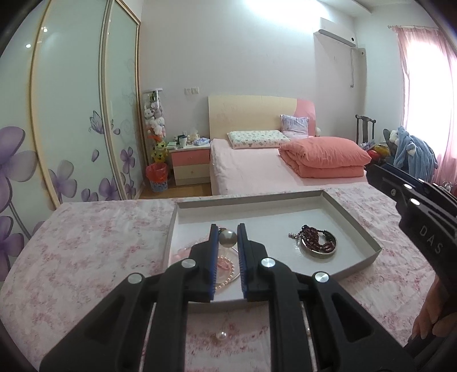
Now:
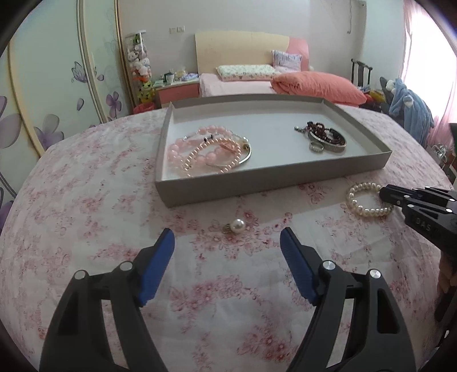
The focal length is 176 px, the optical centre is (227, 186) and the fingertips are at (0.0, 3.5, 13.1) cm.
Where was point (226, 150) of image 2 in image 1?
[220, 269]
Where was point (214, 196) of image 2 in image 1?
[207, 311]
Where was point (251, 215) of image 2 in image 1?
[234, 327]
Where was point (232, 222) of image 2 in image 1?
[217, 333]
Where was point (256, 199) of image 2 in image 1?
[240, 314]
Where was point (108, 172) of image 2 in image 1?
[118, 264]
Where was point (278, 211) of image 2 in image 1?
[257, 324]
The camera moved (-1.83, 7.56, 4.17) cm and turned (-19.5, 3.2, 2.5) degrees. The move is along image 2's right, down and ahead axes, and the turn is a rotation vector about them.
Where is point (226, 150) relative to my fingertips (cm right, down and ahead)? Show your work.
In image 1: (220, 269)
Lens distortion: too large to triangulate
Depth ≈ 20.7 cm
Right of the camera = (x - centre x) · depth / focal length = (226 - 227) · 20.7 / 176 = -0.1 cm
Down from the camera = (y - centre y) · depth / focal length = (150 - 186) · 20.7 / 176 = -4.2 cm
Offset = (right, down, depth) - fingertips = (-0.1, -4.2, 20.7) - (0.0, 3.5, 13.1) = (-0.1, -7.7, 7.6) cm
Would the fingertips close on that exact spot? no
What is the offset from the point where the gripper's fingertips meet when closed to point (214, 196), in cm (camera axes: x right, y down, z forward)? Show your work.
In image 1: (207, 311)
Lens distortion: too large to triangulate
Depth ≈ 16.8 cm
Right of the camera = (x - centre x) · depth / focal length = (214 - 227) · 16.8 / 176 = -1.2 cm
Down from the camera = (y - centre y) · depth / focal length = (196 - 186) · 16.8 / 176 = 1.0 cm
Offset = (right, down, depth) - fingertips = (-1.2, 1.0, 16.8) - (0.0, 3.5, 13.1) = (-1.2, -2.5, 3.7) cm
Would the fingertips close on that exact spot? no
